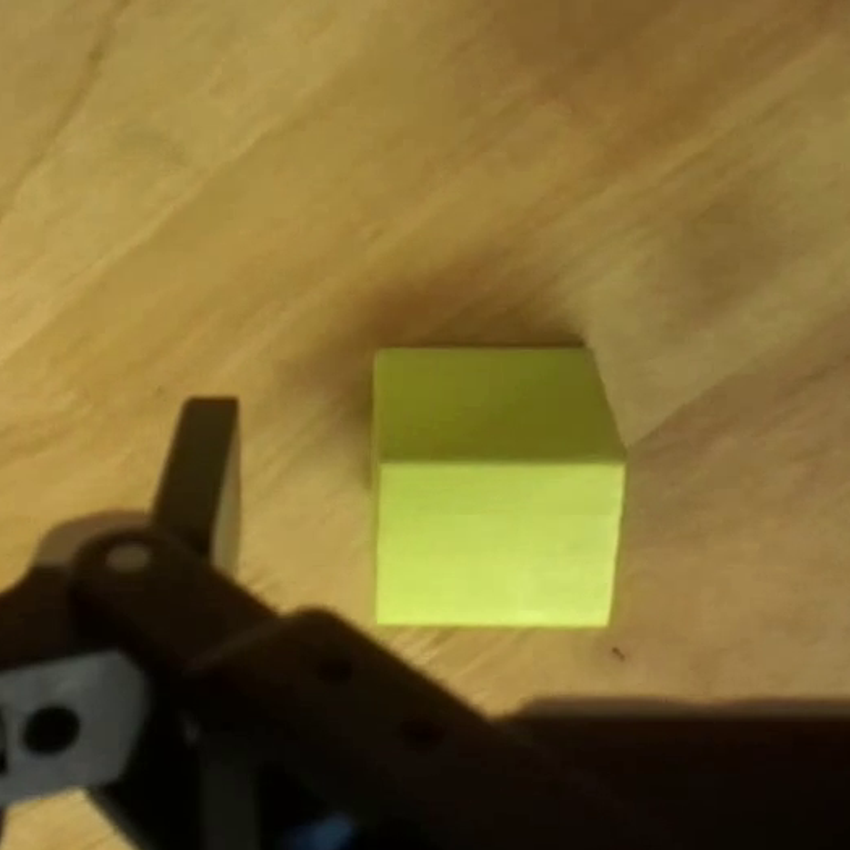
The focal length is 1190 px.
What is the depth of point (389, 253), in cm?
18.0
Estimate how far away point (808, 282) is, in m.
0.182
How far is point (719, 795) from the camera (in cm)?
8.6
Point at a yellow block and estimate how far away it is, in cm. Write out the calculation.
Position in the image: (497, 538)
Edges: (498, 348), (498, 627)
Apparent size = 627 - 348 = 279 px
Actual size ≈ 4.1 cm
Depth = focal length × actual size / apparent size = 1190 × 4.1 / 279 = 17.5 cm
